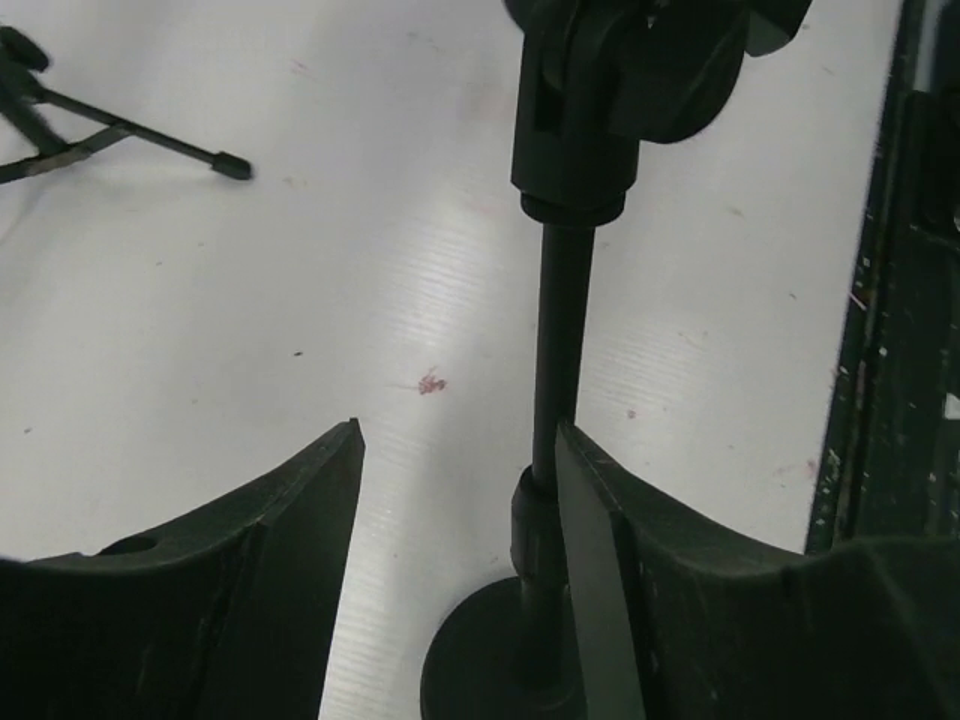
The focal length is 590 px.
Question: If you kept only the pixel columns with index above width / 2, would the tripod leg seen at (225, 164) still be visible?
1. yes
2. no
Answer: 2

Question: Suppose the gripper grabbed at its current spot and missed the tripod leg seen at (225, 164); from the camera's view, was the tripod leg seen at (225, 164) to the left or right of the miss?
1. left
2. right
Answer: 1

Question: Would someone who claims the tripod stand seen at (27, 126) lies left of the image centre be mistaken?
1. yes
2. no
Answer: 2

